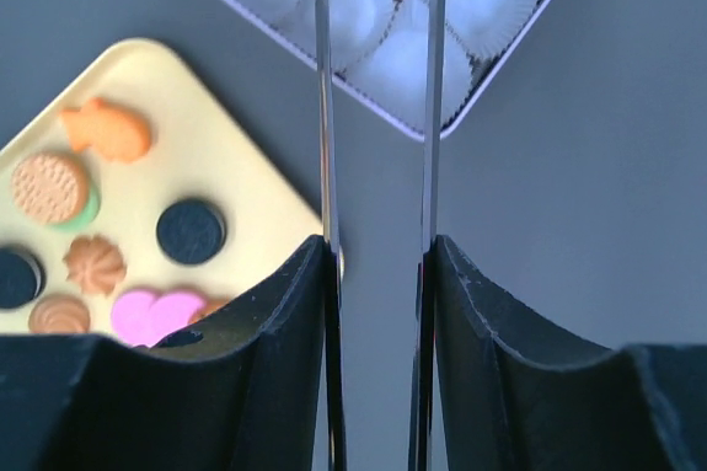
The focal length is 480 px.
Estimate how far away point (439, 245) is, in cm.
13.4
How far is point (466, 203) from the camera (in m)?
0.33
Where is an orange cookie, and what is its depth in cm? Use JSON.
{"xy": [94, 258], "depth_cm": 33.4}
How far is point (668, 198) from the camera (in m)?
0.33
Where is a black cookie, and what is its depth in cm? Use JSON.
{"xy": [192, 228], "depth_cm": 32.7}
